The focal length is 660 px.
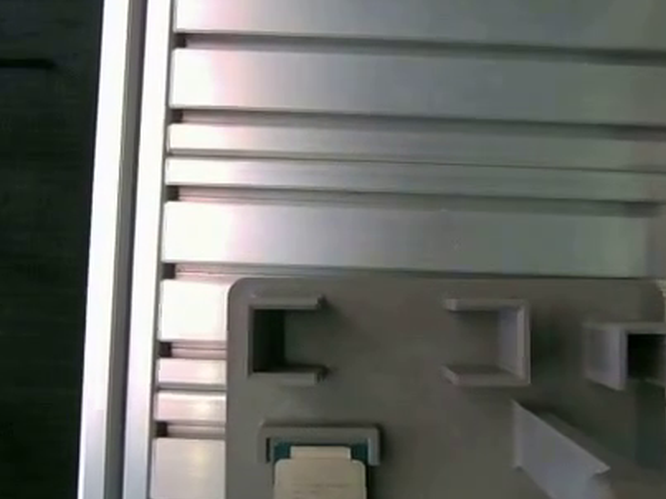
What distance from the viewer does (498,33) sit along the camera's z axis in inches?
13.12

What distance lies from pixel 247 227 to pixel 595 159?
0.181 metres

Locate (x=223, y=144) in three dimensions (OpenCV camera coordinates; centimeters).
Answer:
(-5.5, -5.3, 33.8)

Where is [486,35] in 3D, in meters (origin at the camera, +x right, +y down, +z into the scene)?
(0.079, -0.110, 0.334)

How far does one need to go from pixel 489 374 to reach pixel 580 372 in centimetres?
6.4

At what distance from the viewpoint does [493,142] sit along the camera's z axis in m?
0.331

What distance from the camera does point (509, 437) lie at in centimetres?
31.5

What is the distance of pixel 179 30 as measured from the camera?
0.342 m

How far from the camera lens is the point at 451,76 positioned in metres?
0.333

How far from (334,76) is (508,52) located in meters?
0.090

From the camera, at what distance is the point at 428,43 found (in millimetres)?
336

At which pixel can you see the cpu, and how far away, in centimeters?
[319,496], 30.3 centimeters

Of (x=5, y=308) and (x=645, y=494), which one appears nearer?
(x=645, y=494)

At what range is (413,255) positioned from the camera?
32.9 cm

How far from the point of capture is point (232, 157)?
1.111 ft

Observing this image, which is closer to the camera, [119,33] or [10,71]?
[119,33]

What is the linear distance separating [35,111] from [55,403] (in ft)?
1.727

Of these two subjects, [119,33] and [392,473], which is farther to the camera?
[119,33]
